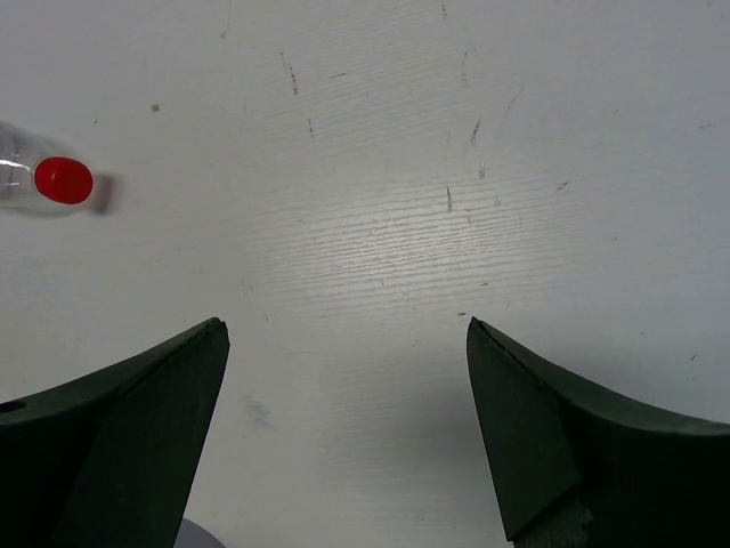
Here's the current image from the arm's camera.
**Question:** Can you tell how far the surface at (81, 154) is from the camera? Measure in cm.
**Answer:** 34.8

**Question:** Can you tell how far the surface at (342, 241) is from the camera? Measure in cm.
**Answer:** 28.7

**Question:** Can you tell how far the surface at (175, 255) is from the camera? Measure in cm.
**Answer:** 32.0

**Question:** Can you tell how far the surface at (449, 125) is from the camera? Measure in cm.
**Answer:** 27.2

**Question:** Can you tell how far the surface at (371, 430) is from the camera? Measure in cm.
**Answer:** 27.7

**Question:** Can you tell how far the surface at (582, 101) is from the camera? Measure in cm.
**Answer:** 25.3

